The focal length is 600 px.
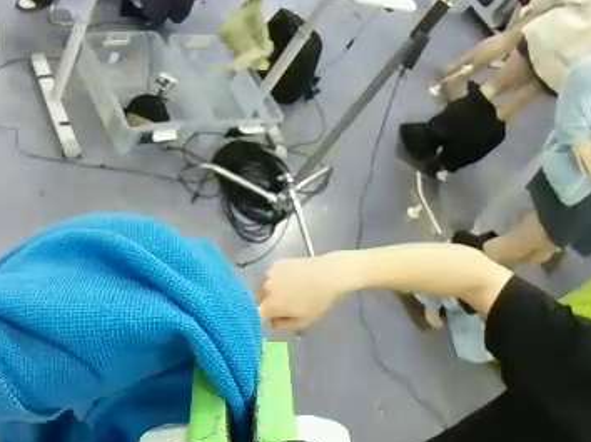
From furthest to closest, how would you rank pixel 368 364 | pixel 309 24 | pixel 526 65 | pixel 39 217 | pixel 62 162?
pixel 526 65, pixel 309 24, pixel 368 364, pixel 62 162, pixel 39 217

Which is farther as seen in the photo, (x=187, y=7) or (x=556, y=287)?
(x=556, y=287)

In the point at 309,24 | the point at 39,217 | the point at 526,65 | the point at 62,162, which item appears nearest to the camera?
the point at 39,217

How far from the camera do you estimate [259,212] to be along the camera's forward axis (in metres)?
2.373

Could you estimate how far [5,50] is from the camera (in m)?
2.181

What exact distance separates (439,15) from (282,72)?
3.568 ft

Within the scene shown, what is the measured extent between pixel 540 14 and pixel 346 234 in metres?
1.412

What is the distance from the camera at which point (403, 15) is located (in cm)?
420.1

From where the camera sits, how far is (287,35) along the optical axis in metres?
2.588

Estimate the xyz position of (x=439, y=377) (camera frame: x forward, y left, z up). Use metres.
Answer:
(2.386, -0.595, -0.634)

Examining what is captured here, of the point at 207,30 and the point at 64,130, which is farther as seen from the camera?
the point at 207,30

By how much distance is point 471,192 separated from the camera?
10.746ft

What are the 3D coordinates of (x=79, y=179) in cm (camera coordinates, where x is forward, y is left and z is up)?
(203.5, 75.3, 15.1)

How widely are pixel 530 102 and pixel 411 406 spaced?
1.589 m

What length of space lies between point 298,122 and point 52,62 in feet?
3.790

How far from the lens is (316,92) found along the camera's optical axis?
3038 mm

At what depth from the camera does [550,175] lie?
1.881 meters

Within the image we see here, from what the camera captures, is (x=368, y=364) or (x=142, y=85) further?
(x=142, y=85)

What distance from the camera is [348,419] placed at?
204.5 centimetres

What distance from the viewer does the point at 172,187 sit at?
7.321ft

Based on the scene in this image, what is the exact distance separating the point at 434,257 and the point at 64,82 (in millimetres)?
1745

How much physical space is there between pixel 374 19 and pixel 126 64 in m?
2.036

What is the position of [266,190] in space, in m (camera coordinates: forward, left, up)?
(2.269, 0.108, 0.112)
